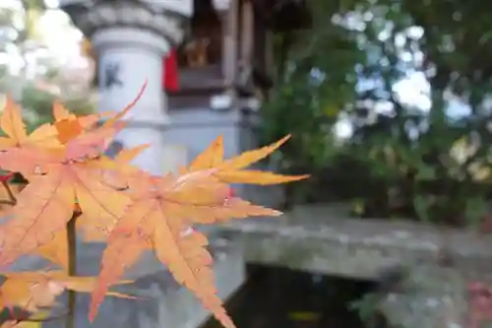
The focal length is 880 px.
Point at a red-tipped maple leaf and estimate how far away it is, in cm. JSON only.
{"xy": [176, 219], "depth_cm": 25.1}
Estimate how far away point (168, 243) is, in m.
0.249
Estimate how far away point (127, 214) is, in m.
0.250
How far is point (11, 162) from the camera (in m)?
0.253
